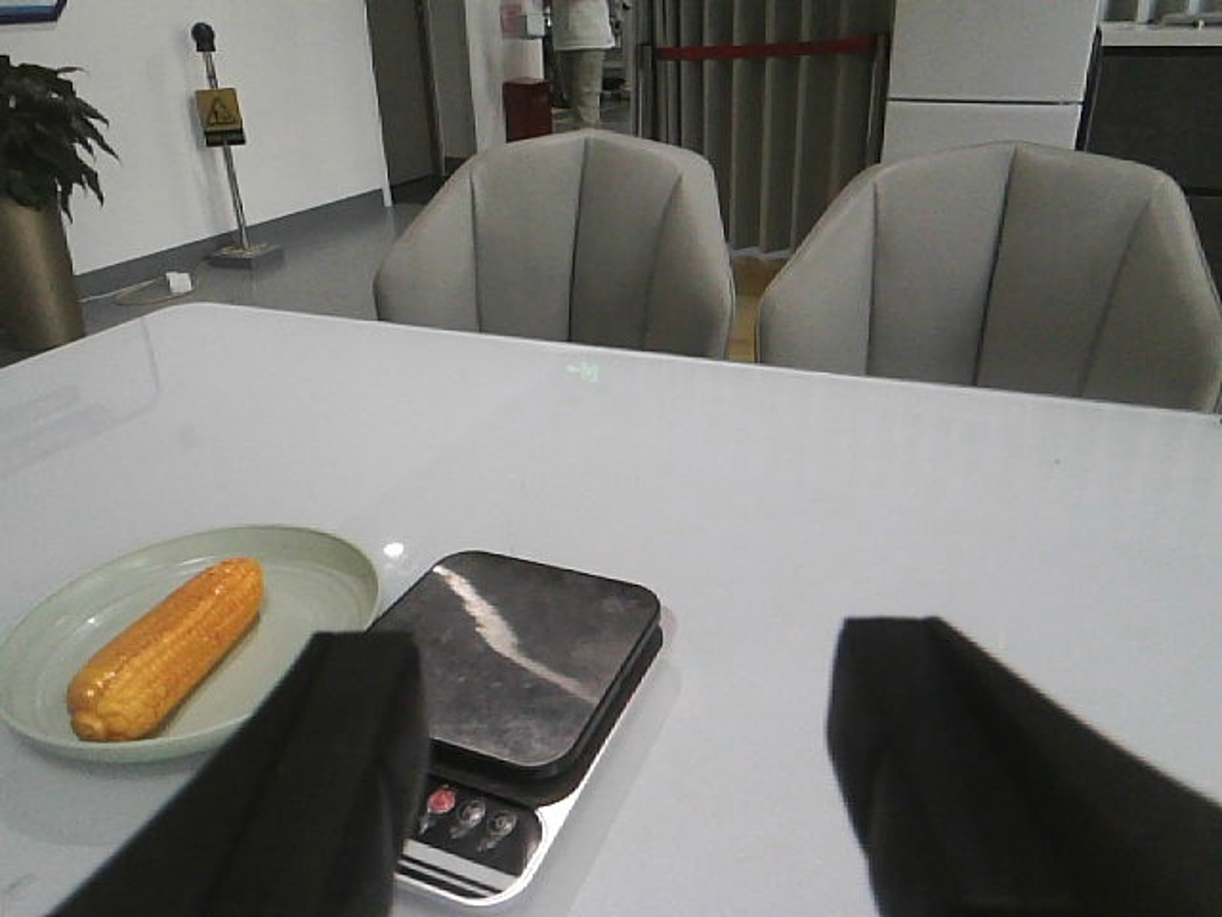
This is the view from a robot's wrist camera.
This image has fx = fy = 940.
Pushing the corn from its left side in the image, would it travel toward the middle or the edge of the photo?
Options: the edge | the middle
the middle
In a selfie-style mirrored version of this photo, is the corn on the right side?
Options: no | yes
yes
